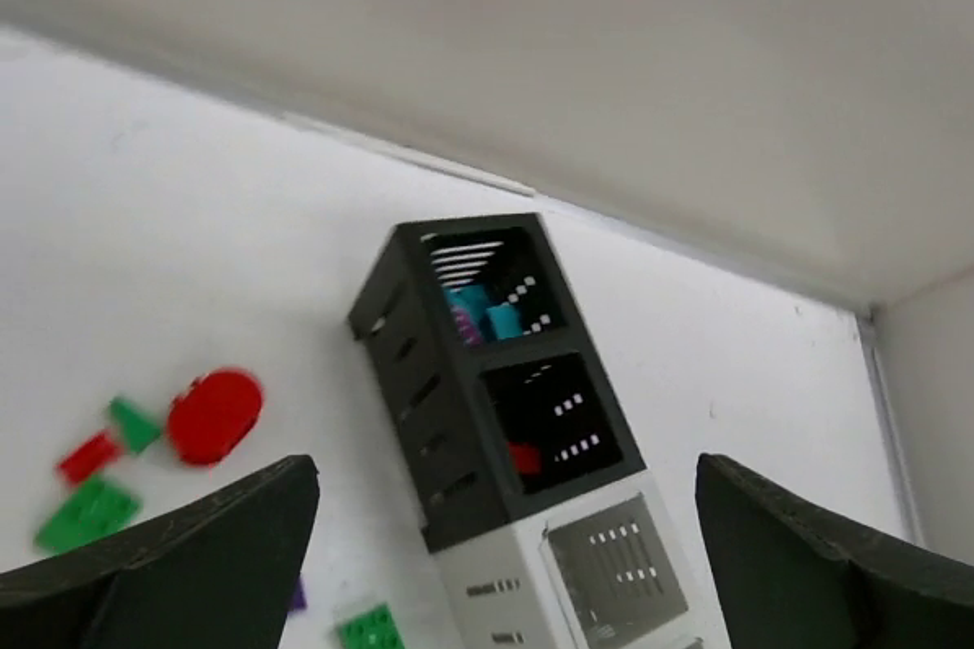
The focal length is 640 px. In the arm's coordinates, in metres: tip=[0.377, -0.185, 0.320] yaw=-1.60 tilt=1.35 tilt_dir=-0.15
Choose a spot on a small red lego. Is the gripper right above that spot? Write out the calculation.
Small red lego: at (100, 450)
Where the gripper would land: (294, 608)
Error right in the picture ~ -0.121 m
Error up in the picture ~ 0.079 m
Picture right, in the arm's axes = (cos(yaw), sin(yaw)) = (cos(-1.60), sin(-1.60)) = (-0.029, -1.000)
Picture up, in the arm's axes = (-sin(yaw), cos(yaw)) = (1.000, -0.029)
Move = error right * picture right + error up * picture up = -0.121 * (-0.029, -1.000) + 0.079 * (1.000, -0.029) = (0.083, 0.119) m
Goal = tip + move = (0.377, -0.185) + (0.083, 0.119) = (0.460, -0.066) m
Distance to move = sqrt(0.083**2 + 0.119**2) = 0.145 m
Lined up (within 0.02 m)? 0.145 >= 0.02, so no
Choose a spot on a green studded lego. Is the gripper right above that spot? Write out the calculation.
Green studded lego: at (371, 641)
Where the gripper would land: (294, 608)
Error right in the picture ~ 0.047 m
Error up in the picture ~ -0.020 m
Picture right, in the arm's axes = (cos(yaw), sin(yaw)) = (cos(-1.60), sin(-1.60)) = (-0.029, -1.000)
Picture up, in the arm's axes = (-sin(yaw), cos(yaw)) = (1.000, -0.029)
Move = error right * picture right + error up * picture up = 0.047 * (-0.029, -1.000) + (-0.020) * (1.000, -0.029) = (-0.021, -0.046) m
Goal = tip + move = (0.377, -0.185) + (-0.021, -0.046) = (0.356, -0.231) m
Distance to move = sqrt((-0.021)**2 + (-0.046)**2) = 0.051 m
Lined up (within 0.02 m)? 0.051 >= 0.02, so no
